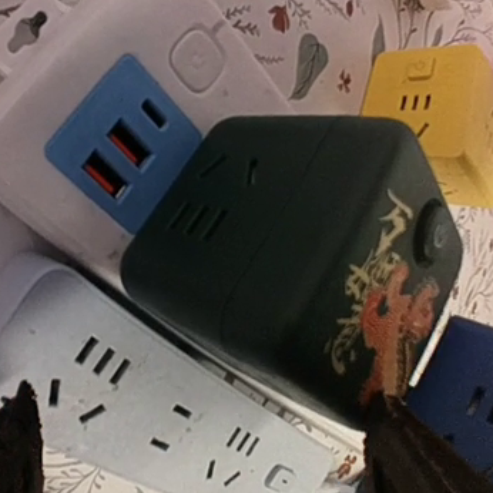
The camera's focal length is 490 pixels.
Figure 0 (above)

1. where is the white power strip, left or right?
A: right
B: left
B
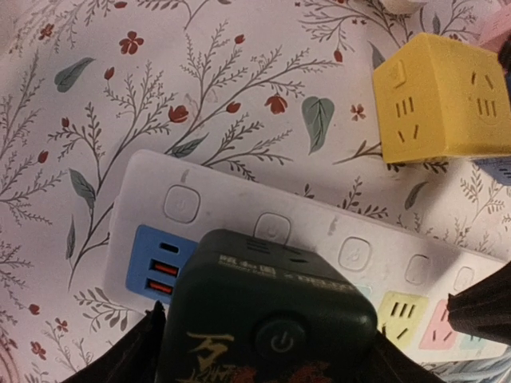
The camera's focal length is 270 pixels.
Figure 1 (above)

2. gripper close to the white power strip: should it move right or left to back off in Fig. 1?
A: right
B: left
B
